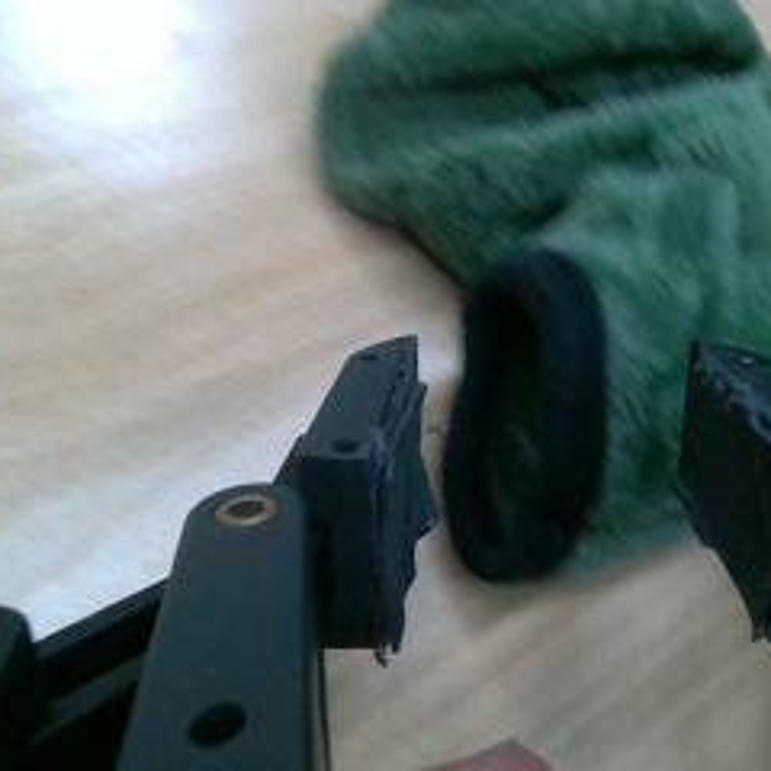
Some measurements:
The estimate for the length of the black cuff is 52 mm.
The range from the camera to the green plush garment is 115 mm.
